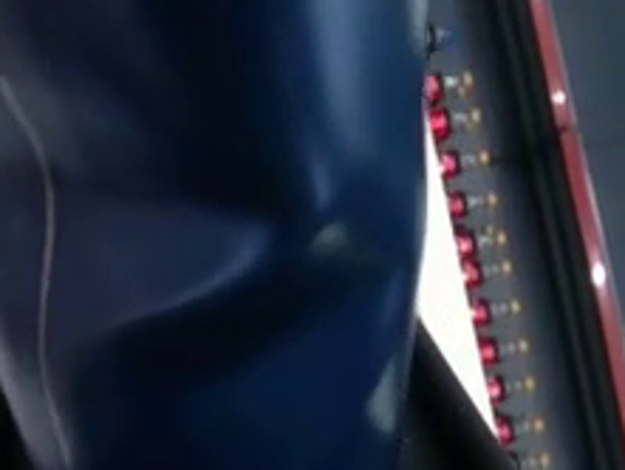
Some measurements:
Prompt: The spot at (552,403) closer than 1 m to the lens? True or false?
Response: false

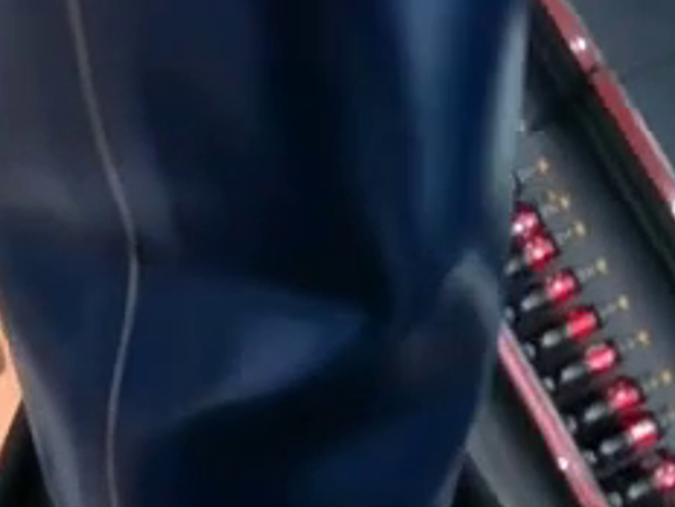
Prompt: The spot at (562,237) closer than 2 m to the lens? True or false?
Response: false

